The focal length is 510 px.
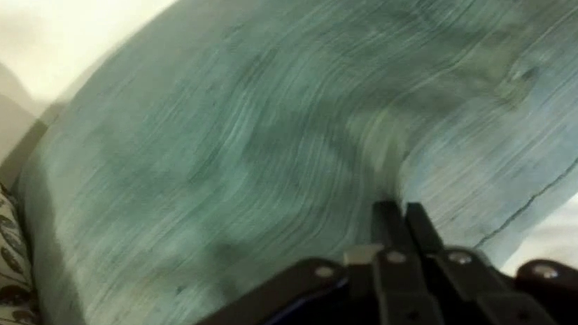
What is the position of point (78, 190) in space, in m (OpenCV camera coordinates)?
(-0.105, 0.014, 0.258)

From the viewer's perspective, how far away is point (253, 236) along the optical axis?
0.613 feet

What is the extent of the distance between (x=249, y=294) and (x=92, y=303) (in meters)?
0.12

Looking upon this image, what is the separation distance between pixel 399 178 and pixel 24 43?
0.35 m

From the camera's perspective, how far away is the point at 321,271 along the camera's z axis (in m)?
0.12

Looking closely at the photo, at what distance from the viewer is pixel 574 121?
7.03 inches

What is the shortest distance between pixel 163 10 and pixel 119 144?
204 mm

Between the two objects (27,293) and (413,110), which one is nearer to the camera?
(413,110)

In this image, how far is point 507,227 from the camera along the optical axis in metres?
0.17

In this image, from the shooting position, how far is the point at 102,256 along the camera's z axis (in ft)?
0.72

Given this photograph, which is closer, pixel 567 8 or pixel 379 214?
pixel 379 214

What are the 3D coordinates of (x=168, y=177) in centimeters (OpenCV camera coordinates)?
(-5.3, 0.7, 22.8)

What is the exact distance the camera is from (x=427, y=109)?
0.585ft

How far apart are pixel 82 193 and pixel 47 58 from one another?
20.6cm

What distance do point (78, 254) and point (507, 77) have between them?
19.1 centimetres

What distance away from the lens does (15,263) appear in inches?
10.40

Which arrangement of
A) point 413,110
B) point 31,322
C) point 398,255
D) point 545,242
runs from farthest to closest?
point 545,242
point 31,322
point 413,110
point 398,255

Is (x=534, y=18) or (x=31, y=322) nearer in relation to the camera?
(x=534, y=18)

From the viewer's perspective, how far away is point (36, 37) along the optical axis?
40.9cm

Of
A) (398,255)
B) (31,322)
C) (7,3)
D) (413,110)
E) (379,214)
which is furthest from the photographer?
(7,3)

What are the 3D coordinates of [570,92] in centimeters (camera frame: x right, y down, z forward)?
(9.9, -2.4, 17.9)

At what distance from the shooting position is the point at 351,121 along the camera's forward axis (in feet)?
0.62
